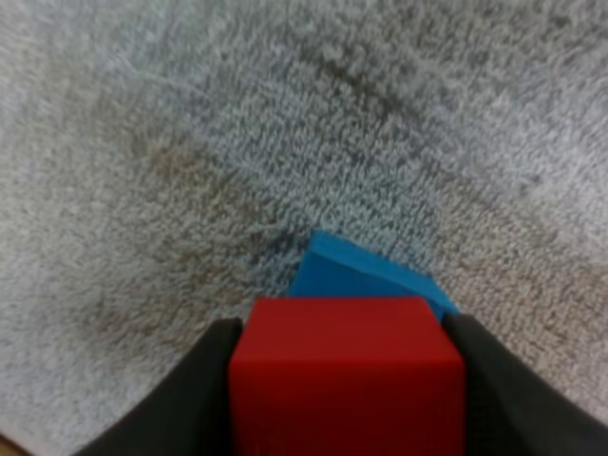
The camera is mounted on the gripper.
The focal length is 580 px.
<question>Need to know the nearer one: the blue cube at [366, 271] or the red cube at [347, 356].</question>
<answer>red cube</answer>
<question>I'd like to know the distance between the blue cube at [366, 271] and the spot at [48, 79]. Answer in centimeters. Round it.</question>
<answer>11</answer>
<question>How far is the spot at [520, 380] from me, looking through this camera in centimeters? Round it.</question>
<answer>9</answer>
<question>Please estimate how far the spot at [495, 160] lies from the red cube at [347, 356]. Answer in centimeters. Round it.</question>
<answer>9</answer>
